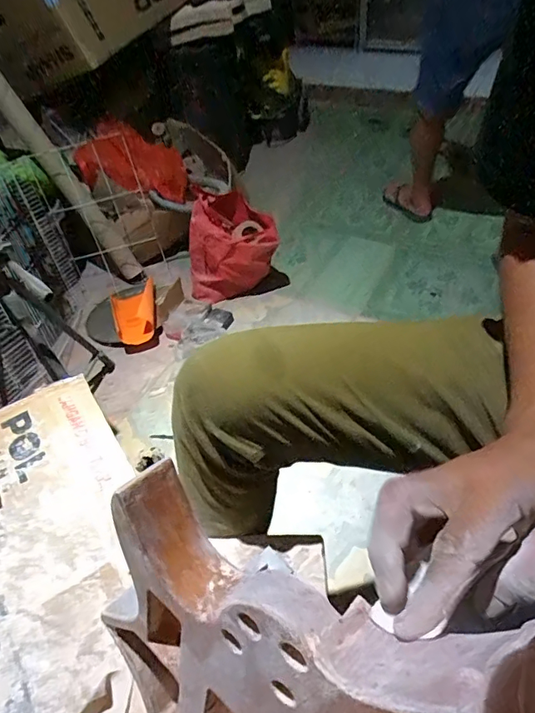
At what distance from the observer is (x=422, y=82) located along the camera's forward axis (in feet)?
5.306

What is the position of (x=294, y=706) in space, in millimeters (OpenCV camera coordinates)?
(14, 179, 241)

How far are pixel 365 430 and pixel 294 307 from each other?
3.483 feet

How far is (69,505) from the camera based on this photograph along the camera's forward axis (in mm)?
591

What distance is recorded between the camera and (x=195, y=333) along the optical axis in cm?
130.9

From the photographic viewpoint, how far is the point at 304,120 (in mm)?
2382

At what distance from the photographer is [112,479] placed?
0.613 metres

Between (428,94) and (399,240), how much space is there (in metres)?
0.494

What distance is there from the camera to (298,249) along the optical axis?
1.651 metres

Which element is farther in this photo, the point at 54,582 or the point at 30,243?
the point at 30,243

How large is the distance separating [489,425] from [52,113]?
6.521 ft

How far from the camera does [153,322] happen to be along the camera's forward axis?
137.5 cm

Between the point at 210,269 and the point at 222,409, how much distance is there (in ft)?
3.359

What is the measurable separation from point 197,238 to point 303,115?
129.3cm

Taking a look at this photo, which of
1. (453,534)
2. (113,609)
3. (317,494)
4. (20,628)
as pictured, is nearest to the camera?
(453,534)

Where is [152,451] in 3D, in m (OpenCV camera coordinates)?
(-0.255, 0.212, 1.057)

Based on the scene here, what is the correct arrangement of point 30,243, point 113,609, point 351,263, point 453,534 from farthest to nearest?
point 351,263, point 30,243, point 113,609, point 453,534

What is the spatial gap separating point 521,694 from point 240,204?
1372 millimetres

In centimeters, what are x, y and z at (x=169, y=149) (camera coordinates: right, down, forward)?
(-37.3, -78.7, 183.6)

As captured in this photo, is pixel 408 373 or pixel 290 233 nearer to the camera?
pixel 408 373

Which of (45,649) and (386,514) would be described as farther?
(45,649)

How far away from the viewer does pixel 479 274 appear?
4.828 ft

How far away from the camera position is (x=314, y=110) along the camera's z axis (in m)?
2.369
